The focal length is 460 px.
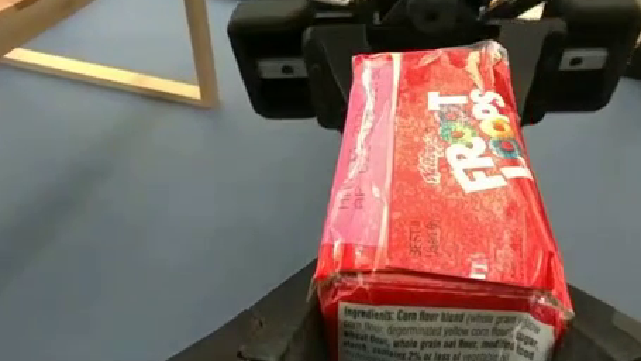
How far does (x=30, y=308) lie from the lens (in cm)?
30.5

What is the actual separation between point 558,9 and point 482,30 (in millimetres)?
32

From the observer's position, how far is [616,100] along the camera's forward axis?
1.658 feet

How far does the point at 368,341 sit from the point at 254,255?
0.871 ft

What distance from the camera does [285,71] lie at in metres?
0.22

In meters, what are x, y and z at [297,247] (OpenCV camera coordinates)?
(-0.016, 0.050, 0.344)

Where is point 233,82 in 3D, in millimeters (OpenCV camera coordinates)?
(-89, -102, 493)

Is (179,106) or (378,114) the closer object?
(378,114)

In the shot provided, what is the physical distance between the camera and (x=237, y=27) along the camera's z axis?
0.20 metres

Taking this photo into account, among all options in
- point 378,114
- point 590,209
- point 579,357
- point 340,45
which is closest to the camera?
point 579,357

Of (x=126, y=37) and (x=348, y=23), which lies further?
(x=126, y=37)

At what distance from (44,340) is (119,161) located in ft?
0.53

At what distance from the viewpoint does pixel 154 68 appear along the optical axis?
1.664ft

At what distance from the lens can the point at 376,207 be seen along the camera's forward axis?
7.9cm

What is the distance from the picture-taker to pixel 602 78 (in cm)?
20.0

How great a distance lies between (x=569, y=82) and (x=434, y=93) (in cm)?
14.2

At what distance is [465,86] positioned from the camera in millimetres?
100

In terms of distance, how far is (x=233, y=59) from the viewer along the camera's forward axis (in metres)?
0.53

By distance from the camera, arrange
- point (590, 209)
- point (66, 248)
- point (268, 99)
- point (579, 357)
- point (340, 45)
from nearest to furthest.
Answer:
point (579, 357) → point (340, 45) → point (268, 99) → point (66, 248) → point (590, 209)

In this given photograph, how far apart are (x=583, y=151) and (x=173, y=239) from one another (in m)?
0.39

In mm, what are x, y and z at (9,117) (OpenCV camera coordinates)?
(-274, -55, 441)

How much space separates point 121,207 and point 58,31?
11.82 inches
